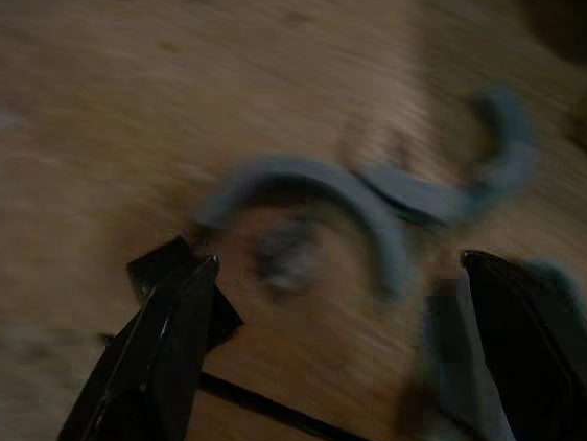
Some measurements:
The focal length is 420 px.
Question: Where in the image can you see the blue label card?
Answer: No blue label card in view

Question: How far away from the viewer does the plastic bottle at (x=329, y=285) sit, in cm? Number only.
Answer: Not found

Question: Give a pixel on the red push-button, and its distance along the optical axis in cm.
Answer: No red push-button in this image

